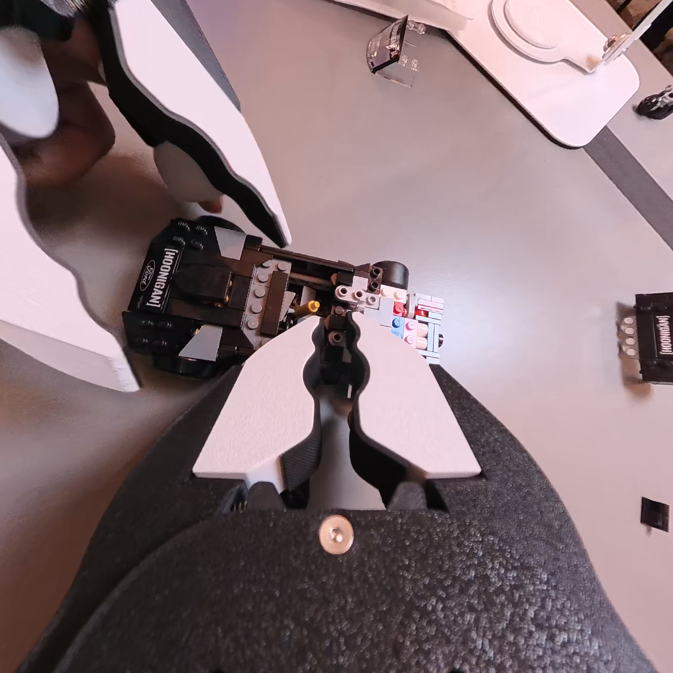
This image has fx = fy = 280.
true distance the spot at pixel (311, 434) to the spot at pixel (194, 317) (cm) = 8.2
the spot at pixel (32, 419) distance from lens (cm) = 12.9
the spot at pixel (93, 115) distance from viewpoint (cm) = 12.0
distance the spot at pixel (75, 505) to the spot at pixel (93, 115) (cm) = 16.9
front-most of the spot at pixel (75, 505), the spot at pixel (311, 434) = spot at pixel (311, 434)
